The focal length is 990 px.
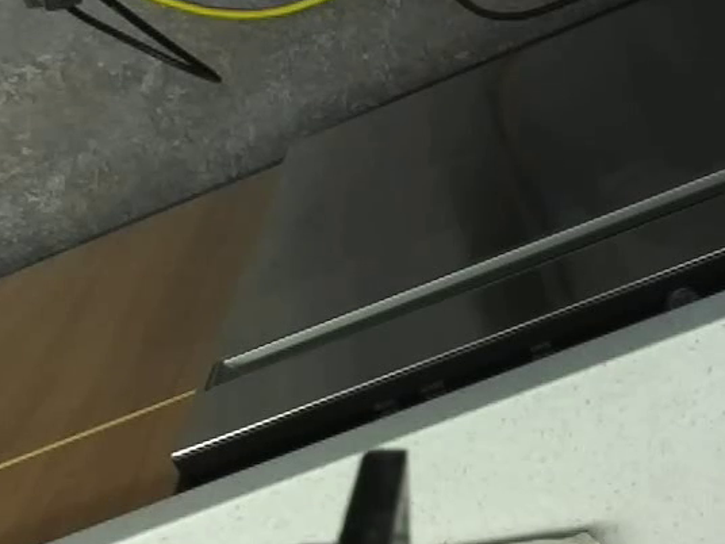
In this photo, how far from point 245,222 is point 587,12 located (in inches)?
20.56

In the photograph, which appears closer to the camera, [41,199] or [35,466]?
[35,466]

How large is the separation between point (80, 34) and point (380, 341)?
87.4 cm

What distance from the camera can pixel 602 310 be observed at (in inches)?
21.43

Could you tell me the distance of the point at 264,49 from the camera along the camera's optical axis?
1326 mm

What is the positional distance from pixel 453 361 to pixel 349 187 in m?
0.436

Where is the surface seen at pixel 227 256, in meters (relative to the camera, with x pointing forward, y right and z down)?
(1.025, -0.132, -0.014)

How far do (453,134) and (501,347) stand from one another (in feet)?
1.538

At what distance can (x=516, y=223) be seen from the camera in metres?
0.703

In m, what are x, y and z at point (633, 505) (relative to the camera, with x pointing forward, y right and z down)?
(0.532, 0.151, 0.130)

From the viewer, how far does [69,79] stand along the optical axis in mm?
1363

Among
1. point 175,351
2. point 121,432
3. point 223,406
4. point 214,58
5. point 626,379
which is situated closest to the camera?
point 626,379

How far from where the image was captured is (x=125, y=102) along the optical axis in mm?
1367

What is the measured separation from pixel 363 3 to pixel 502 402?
88.5 cm

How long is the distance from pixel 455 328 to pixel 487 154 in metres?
0.325

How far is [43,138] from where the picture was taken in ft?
4.580

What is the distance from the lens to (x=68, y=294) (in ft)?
3.772

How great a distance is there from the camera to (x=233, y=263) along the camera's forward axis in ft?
3.272

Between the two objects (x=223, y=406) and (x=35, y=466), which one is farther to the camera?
(x=35, y=466)

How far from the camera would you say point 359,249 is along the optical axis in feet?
2.621

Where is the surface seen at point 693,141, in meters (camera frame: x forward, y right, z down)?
(0.699, 0.237, -0.094)

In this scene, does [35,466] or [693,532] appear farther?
[35,466]

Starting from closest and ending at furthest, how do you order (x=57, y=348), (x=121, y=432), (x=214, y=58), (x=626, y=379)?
(x=626, y=379), (x=121, y=432), (x=57, y=348), (x=214, y=58)
